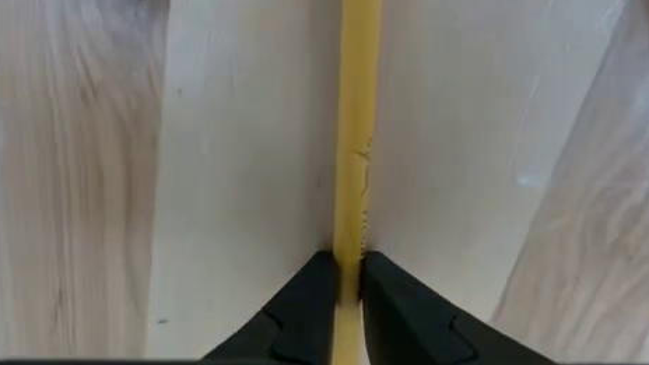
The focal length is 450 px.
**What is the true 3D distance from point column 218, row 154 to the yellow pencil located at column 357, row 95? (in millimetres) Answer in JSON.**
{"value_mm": 28}

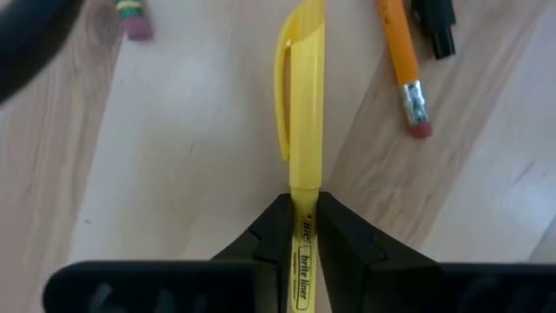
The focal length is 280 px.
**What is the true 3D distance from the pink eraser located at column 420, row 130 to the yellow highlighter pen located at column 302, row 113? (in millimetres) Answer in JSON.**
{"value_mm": 39}

